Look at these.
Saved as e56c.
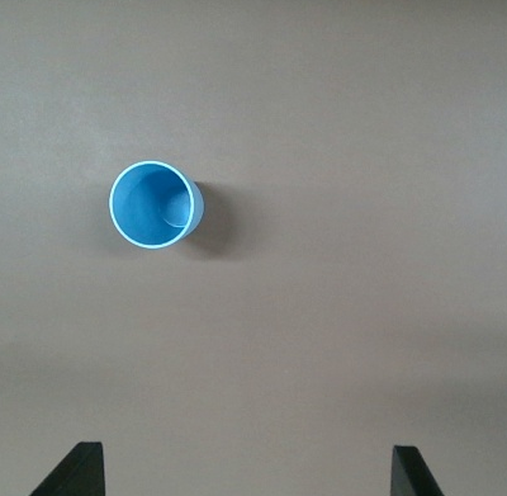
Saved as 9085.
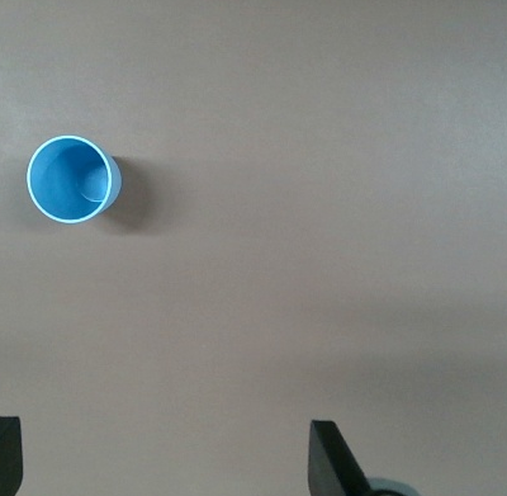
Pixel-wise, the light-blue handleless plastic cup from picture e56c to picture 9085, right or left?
Left
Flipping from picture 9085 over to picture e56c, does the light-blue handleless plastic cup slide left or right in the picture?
Right
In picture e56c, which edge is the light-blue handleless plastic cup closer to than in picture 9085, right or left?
Right
